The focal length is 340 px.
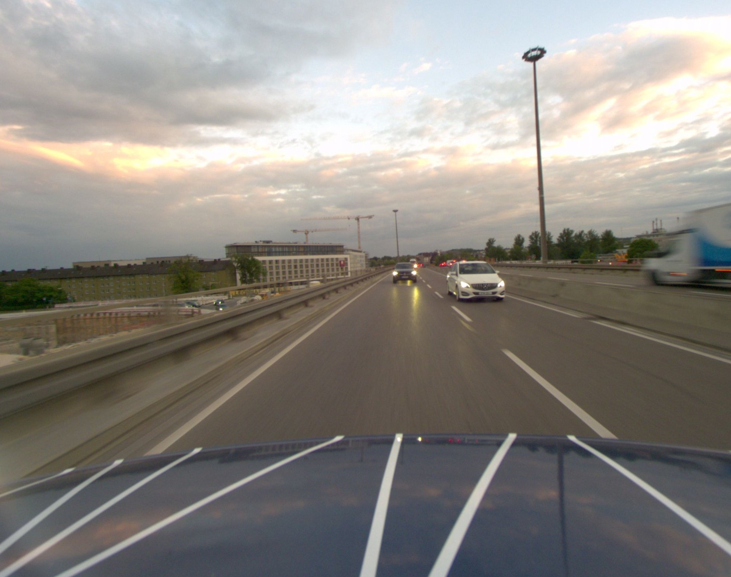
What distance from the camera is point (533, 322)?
844cm

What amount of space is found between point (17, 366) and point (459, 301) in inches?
2020

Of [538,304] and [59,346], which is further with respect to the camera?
[59,346]

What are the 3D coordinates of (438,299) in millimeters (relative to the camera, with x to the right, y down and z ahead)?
(3191, 481, 14118)

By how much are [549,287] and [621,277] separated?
1201 cm

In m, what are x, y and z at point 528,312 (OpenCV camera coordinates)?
(5.02, 0.74, 9.91)

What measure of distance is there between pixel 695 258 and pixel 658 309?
7.87 metres

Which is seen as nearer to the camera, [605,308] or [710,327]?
[710,327]

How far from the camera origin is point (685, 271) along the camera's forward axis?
1197 cm

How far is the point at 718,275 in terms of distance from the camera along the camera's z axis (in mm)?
10603

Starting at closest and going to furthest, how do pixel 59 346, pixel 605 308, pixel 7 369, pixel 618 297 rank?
1. pixel 618 297
2. pixel 605 308
3. pixel 7 369
4. pixel 59 346

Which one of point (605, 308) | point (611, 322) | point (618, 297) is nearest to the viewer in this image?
point (611, 322)

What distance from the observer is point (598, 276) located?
22088mm

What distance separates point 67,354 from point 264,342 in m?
59.9

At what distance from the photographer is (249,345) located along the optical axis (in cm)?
680

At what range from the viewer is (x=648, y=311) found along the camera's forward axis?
7157mm

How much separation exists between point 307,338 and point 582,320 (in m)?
7.03

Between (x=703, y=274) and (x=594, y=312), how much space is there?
680 cm

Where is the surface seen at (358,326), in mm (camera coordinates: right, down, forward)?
(-139, 1004, 9118)

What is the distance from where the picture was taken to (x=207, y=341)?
5573 mm

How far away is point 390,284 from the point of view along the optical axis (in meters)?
24.9

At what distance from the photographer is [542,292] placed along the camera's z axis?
1313cm

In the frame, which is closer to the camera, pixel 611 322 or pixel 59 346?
pixel 611 322
